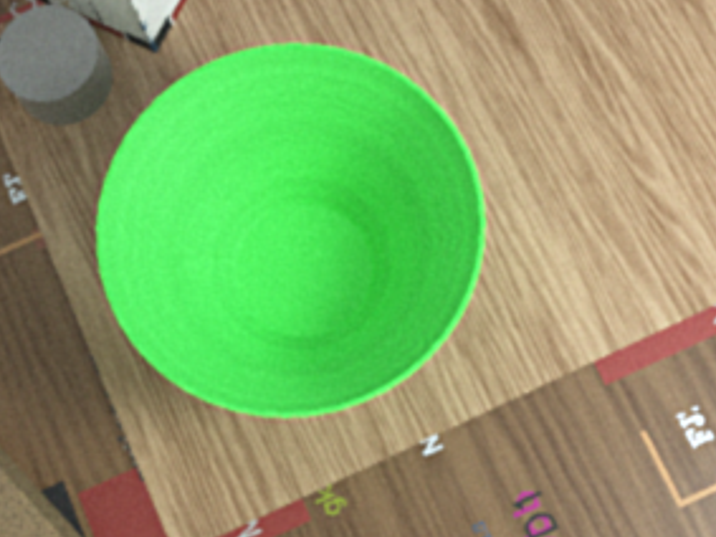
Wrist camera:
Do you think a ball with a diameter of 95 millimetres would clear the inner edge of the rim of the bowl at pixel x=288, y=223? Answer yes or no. Yes
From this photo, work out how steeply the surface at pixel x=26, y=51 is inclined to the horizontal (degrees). 0
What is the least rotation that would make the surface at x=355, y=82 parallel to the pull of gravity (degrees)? 32
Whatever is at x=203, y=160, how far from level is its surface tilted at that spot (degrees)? 57
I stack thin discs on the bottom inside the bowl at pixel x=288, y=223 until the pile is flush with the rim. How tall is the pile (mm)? 67
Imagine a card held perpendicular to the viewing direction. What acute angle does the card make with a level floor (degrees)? 16
